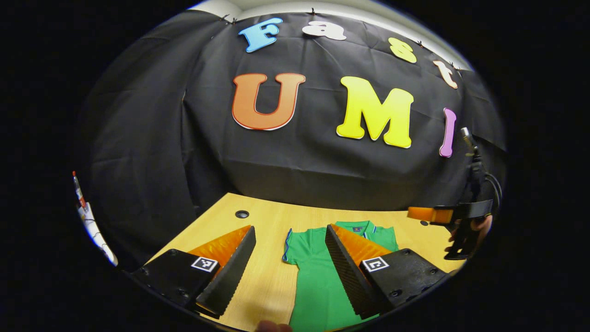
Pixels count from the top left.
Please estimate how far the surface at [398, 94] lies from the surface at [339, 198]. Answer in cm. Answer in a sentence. In the real scene, the surface at [398, 94] and the surface at [339, 198] are separated by 57 cm, point to point.
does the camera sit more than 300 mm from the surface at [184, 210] Yes.
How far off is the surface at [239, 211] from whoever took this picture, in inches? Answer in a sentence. Measured from the camera, the surface at [239, 211] is 19 in away.
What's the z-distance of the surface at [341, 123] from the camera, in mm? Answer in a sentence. In camera coordinates, the surface at [341, 123] has a depth of 496 mm.
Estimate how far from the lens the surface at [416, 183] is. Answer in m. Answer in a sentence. The range from the camera to the surface at [416, 183] is 0.50 m.
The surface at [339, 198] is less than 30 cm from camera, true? No.
